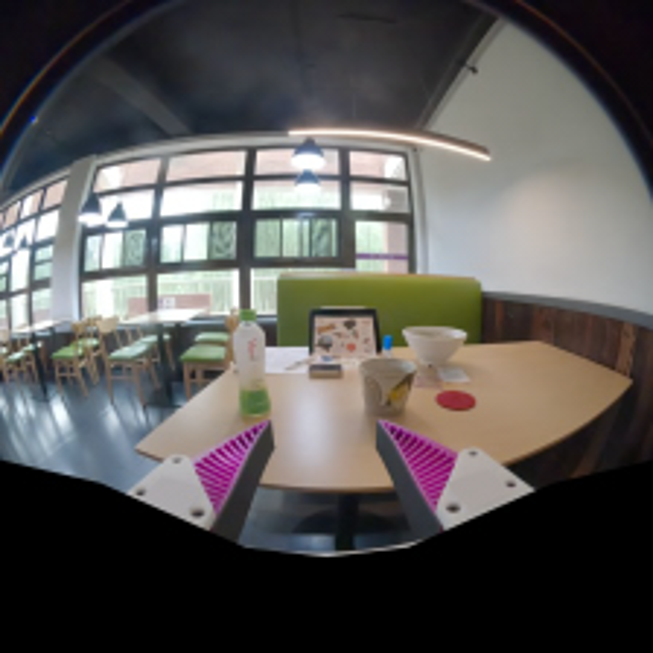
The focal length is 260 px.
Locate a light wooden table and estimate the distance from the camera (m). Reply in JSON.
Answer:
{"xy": [336, 409], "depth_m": 0.462}

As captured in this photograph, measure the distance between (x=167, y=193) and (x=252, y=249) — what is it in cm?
159.0

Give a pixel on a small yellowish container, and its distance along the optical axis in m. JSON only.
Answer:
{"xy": [386, 383], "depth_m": 0.411}

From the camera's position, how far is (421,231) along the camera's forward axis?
10.707 ft

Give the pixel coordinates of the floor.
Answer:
[88, 432]

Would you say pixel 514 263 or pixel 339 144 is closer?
pixel 514 263

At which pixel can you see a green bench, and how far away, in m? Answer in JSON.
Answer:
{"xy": [380, 298], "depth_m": 1.480}

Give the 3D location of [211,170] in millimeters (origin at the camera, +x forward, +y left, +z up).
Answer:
(2863, 1649, 2212)

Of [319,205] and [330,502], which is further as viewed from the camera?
[319,205]

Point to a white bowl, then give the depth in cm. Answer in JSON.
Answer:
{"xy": [435, 348], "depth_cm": 65.8}

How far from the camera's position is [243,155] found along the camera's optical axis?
295.9 centimetres

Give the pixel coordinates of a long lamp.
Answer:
(395, 138)

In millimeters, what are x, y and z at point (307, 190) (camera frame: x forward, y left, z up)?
(2607, 219, 1524)

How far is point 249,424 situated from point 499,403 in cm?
48.5

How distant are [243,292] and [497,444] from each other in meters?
3.357

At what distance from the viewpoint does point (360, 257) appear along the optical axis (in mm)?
3439

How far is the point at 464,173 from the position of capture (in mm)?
1883

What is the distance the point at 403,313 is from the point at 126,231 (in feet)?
12.242

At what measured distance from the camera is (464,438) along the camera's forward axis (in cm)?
32.3

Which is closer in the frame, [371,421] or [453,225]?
[371,421]

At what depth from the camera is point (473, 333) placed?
150.9 cm

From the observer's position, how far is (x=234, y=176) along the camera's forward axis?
2.973 metres

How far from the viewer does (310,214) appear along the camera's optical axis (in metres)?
3.271
